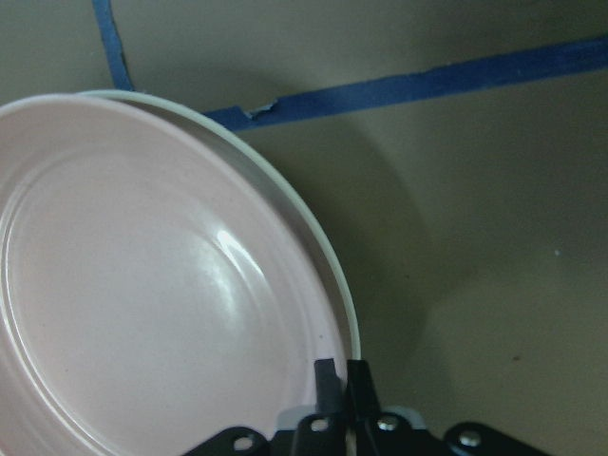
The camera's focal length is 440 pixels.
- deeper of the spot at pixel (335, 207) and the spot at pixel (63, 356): the spot at pixel (63, 356)
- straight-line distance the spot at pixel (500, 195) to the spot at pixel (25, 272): 8.9 inches
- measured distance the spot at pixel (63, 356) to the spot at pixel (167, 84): 6.1 inches
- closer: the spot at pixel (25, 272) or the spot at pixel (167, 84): the spot at pixel (167, 84)
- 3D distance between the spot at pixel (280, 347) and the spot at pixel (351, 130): 3.8 inches
